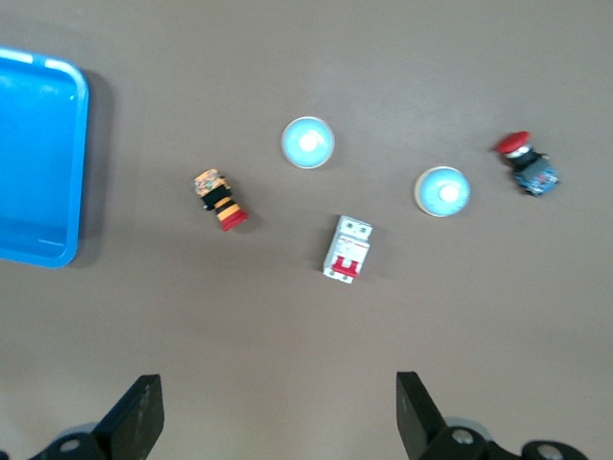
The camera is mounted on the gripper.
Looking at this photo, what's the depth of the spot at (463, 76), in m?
The depth is 0.486 m.
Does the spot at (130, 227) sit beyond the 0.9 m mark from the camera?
no
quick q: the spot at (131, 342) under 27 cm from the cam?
no
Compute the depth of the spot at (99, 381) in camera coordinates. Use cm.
I'd estimate 59.3 cm.
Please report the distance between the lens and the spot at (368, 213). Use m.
Close to 0.525 m.
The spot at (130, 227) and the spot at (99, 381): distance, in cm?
About 25.0 cm.
